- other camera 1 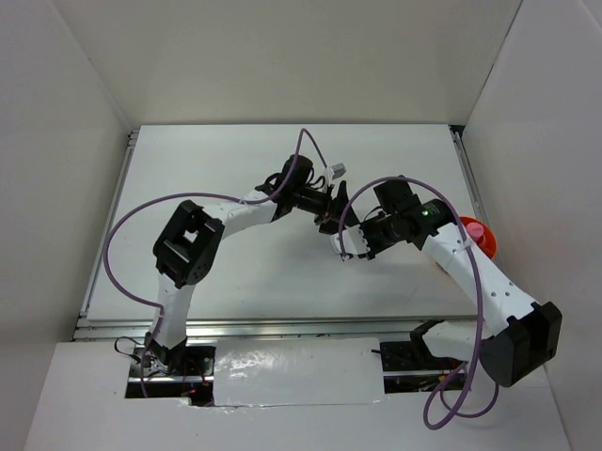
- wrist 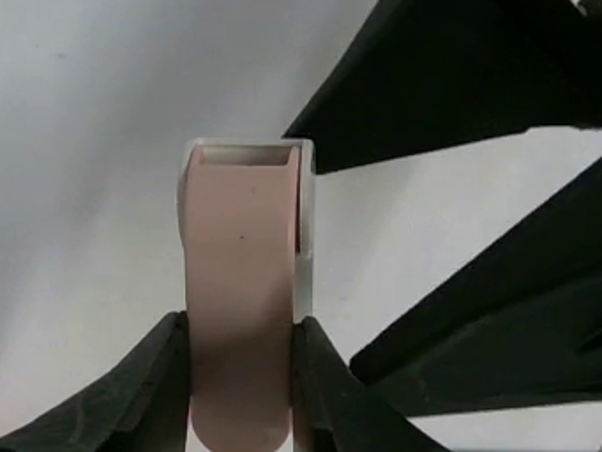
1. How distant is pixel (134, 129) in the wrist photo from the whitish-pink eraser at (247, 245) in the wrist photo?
Going straight from the whitish-pink eraser at (247, 245) in the wrist photo to pixel (134, 129) in the wrist photo covers 17.2 cm.
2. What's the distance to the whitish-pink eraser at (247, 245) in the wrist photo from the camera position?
The whitish-pink eraser at (247, 245) in the wrist photo lies at roughly 13.2 cm from the camera.
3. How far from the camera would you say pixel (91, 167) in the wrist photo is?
From the lens, pixel (91, 167) in the wrist photo is about 28.5 cm away.
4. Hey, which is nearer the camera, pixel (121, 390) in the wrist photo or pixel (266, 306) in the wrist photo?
Between pixel (121, 390) in the wrist photo and pixel (266, 306) in the wrist photo, the one more in the foreground is pixel (121, 390) in the wrist photo.
